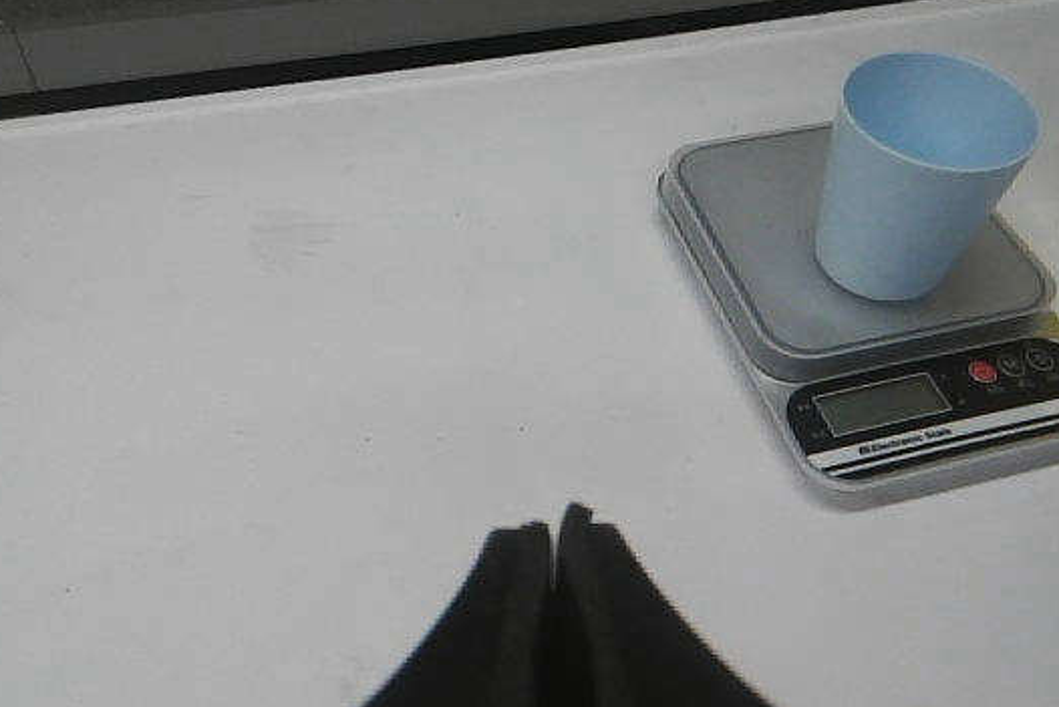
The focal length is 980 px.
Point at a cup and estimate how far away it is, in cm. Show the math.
Position in the image: (933, 133)
Opposite edges: (851, 291), (967, 59)
Size in pixels = sqrt((967 - 851)**2 + (291 - 59)**2) = 259 px
Actual size ~ 10.4 cm
Distance = focal length * actual size / size in pixels = 980 * 10.4 / 259 = 39.4 cm
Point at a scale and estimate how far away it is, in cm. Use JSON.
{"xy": [955, 385], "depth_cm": 42.4}
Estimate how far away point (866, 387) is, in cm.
42.1
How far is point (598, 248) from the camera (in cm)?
50.3
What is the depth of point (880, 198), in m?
0.384
